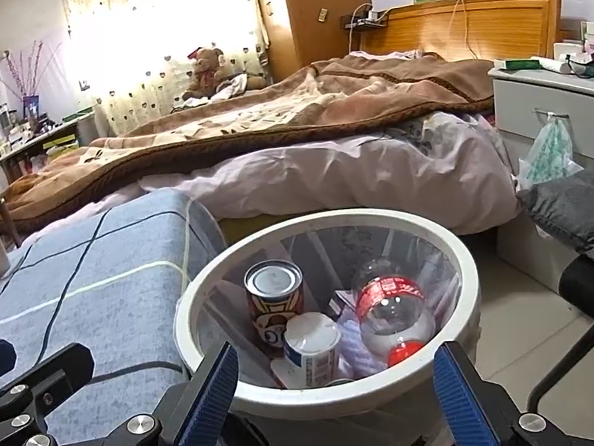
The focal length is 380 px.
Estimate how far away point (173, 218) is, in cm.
47.7
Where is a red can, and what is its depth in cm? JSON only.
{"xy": [274, 299], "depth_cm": 30.6}
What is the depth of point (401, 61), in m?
1.467
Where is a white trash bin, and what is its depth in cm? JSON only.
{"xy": [211, 284], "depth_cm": 33.2}
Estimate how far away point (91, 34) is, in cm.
200.1
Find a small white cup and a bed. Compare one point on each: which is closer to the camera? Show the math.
Small white cup: at (311, 351), depth ≈ 29.6 cm
Bed: at (335, 137), depth ≈ 81.7 cm
Depths: 29.6 < 81.7
Closer to the camera: small white cup
